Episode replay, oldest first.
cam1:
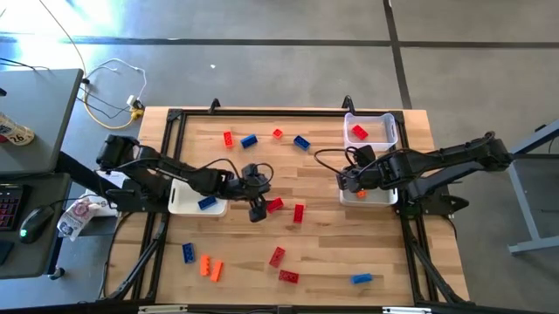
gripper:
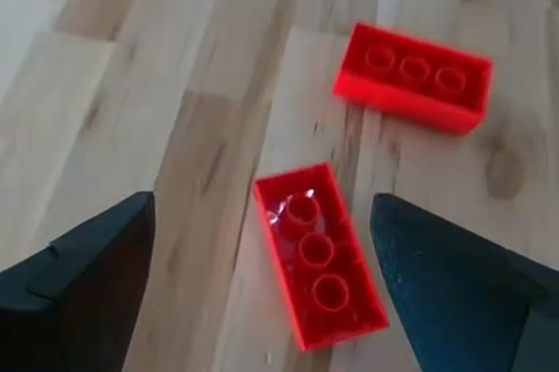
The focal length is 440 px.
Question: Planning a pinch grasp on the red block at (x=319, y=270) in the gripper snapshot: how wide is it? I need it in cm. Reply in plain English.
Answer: Something like 3 cm.

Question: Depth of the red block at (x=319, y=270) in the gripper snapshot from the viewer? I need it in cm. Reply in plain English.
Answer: Estimated at 16 cm.

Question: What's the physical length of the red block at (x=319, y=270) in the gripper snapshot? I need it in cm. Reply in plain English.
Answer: Estimated 6 cm.

